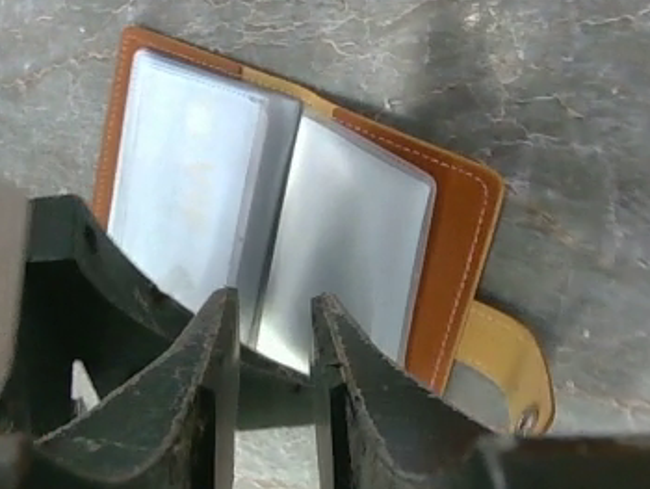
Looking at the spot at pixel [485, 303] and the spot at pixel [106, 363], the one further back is the spot at pixel [485, 303].
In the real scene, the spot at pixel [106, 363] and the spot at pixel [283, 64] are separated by 11.2 cm, point to point.
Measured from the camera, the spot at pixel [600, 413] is 21.1 cm away.
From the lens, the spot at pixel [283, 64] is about 23.9 cm away.
